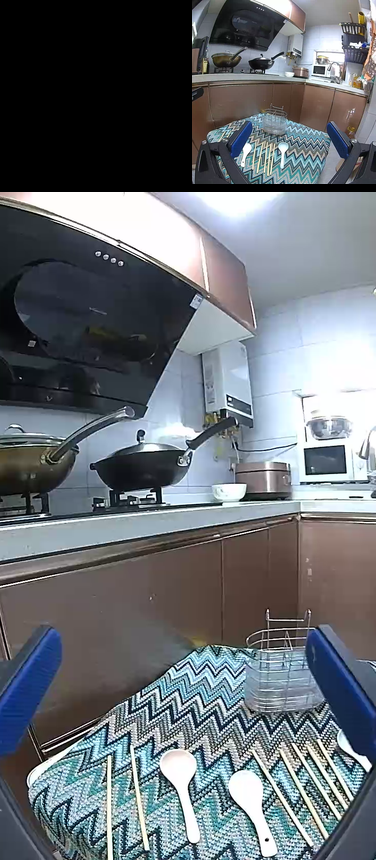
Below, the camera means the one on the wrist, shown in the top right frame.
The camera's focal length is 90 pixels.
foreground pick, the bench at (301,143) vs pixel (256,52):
The bench at (301,143).
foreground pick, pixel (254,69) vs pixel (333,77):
Pixel (254,69).
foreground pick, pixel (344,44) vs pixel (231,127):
Pixel (231,127).
